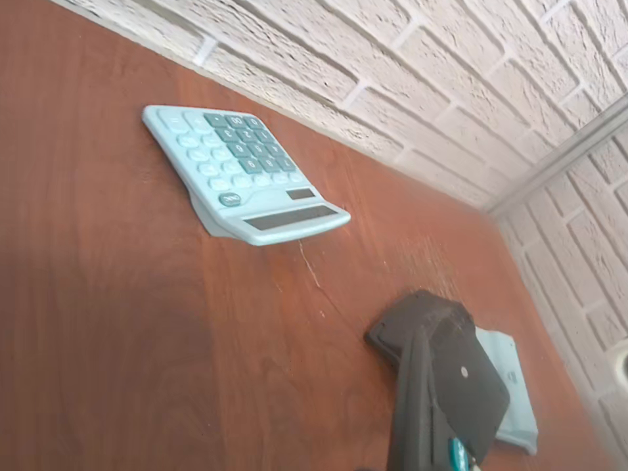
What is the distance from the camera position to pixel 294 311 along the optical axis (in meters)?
0.36

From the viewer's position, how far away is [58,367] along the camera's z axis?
0.25 m

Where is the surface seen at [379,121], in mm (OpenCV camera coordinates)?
(94, -145, 599)

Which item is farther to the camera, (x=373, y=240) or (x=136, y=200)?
(x=373, y=240)

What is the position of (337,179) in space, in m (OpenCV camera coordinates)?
(0.032, -0.060, 0.509)

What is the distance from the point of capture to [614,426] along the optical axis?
60.3cm

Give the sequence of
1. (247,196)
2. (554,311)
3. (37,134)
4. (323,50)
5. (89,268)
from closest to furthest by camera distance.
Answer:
1. (89,268)
2. (37,134)
3. (247,196)
4. (323,50)
5. (554,311)

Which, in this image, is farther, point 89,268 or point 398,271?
point 398,271

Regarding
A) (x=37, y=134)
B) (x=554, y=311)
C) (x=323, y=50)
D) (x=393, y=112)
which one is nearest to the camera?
(x=37, y=134)

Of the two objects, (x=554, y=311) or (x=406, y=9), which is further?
(x=554, y=311)

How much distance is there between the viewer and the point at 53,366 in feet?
0.81

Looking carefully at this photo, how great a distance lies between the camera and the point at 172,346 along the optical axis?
28.8 cm

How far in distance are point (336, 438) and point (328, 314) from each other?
0.314 feet

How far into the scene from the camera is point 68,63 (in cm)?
36.6

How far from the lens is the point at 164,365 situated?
279mm

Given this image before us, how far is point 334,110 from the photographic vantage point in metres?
0.57

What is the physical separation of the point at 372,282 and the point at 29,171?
0.28 meters

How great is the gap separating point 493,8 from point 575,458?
533 mm

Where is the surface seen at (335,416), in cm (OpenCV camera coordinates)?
(1.9, 12.4, 32.7)

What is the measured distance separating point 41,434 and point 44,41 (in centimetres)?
26.3

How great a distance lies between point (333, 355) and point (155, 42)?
315 mm

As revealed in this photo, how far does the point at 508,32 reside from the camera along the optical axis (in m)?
0.52
